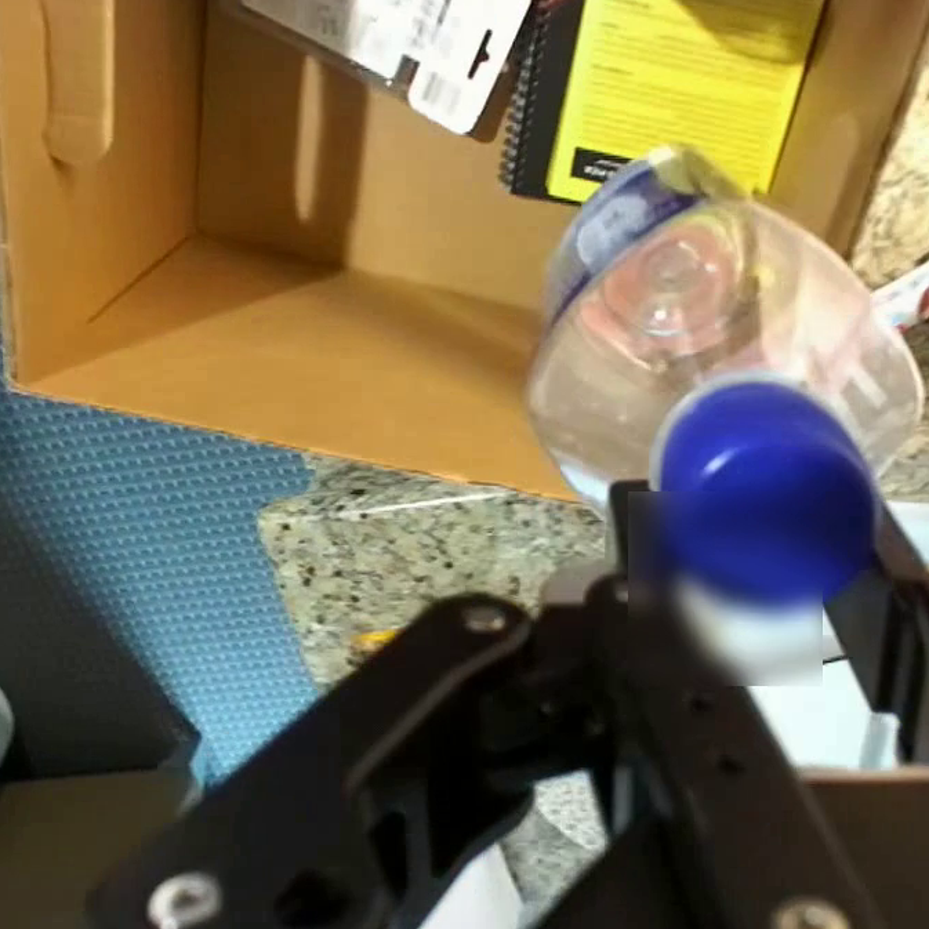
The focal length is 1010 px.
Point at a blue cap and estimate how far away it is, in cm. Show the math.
Position in the image: (765, 481)
Edges: (760, 381), (775, 604)
Size in the image = √((775 − 760)² + (604 − 381)²) = 224 px
Physical size ≈ 3.4 cm
Depth = focal length × physical size / size in the image = 1010 × 3.4 / 224 = 15.3 cm
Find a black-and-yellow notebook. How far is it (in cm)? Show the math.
Position in the image: (654, 66)
Edges: (518, 82), (799, 82)
Size in the image = 799 − 518 = 281 px
Physical size ≈ 17.9 cm
Depth = focal length × physical size / size in the image = 1010 × 17.9 / 281 = 64.3 cm
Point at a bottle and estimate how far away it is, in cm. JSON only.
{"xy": [777, 405], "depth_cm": 15.1}
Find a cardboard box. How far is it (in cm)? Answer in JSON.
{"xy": [275, 253], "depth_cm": 73.5}
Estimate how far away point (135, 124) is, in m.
0.591
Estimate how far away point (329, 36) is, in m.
0.639
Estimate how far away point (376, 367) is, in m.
0.617
